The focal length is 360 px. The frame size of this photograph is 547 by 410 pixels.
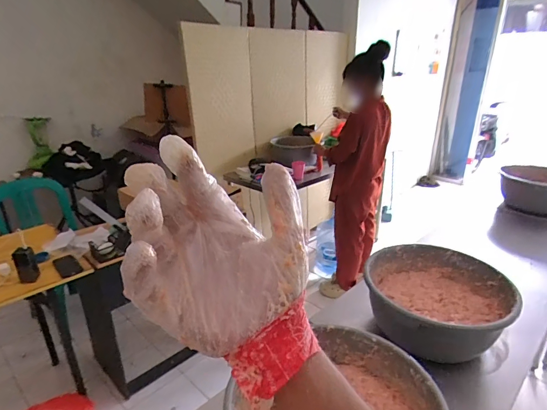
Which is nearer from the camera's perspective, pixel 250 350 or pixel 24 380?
pixel 250 350

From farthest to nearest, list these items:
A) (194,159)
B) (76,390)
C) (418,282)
(76,390), (418,282), (194,159)

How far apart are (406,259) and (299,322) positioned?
0.932 metres

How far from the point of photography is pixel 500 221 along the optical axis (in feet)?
5.305

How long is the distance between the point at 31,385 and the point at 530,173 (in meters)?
2.751

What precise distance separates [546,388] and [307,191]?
63.01 inches

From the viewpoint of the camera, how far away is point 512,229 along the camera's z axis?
5.331 ft

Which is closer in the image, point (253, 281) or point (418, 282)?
point (253, 281)

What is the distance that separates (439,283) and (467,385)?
0.294 m

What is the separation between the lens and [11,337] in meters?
2.070

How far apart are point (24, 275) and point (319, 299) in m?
1.595

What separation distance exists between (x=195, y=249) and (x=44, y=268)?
1.432 meters

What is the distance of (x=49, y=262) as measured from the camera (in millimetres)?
1438

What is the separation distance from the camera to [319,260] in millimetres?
2602

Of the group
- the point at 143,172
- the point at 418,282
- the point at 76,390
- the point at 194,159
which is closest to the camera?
the point at 143,172

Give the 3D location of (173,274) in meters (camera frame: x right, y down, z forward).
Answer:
(-0.070, 0.048, 0.252)

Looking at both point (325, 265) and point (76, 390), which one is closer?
point (76, 390)

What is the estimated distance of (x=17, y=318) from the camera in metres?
2.163

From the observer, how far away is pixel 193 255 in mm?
260

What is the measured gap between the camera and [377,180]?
223.1cm

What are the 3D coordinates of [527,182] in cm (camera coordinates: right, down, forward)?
(123.3, -10.9, 175.2)

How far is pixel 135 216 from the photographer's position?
20.3 cm

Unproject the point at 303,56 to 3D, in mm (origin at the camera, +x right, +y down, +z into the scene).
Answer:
(191, -928, 2265)
